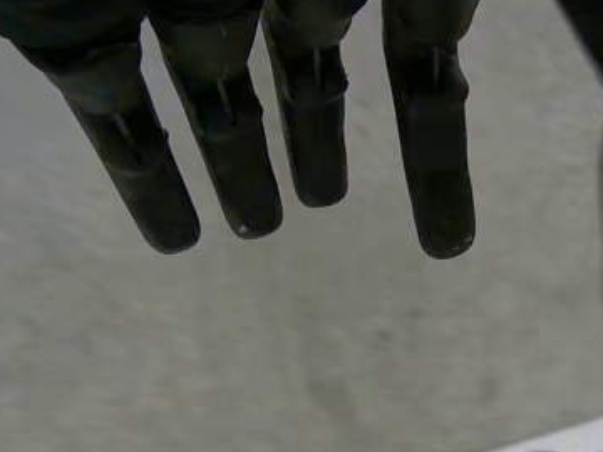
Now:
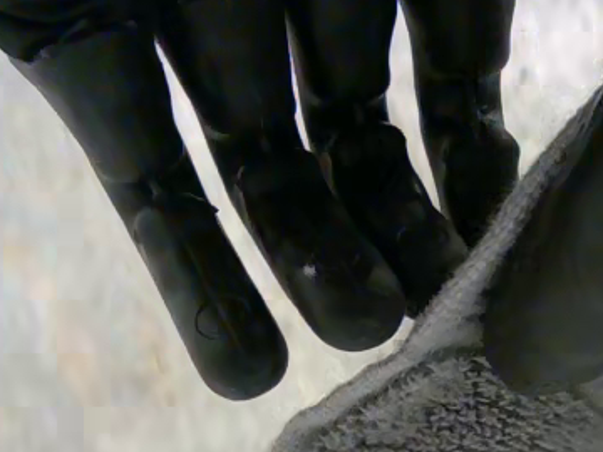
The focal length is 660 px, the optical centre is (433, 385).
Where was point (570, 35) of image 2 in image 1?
out of view
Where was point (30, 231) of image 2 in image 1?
out of view
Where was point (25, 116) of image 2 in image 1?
out of view
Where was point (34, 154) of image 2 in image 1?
out of view
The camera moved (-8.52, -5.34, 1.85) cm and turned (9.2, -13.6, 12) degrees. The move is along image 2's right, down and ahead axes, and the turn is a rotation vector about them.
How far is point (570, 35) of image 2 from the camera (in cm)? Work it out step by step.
Same point in image 1: out of view, so can't triangulate
Estimated depth ≈ 69.0 cm
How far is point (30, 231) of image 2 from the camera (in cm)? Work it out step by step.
Same point in image 1: out of view, so can't triangulate
Estimated depth ≈ 53.4 cm
